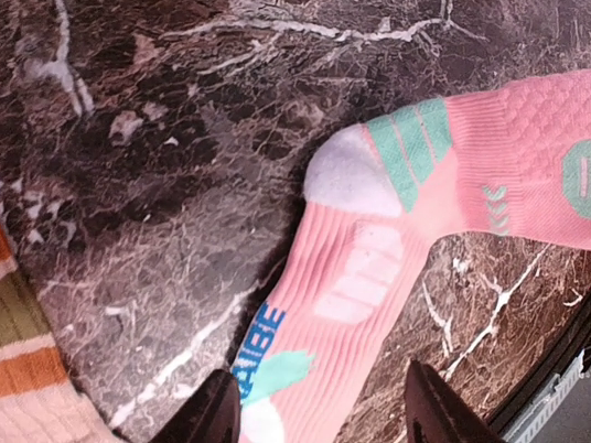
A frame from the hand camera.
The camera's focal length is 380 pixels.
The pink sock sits 5.5 in from the gripper's fingertips.
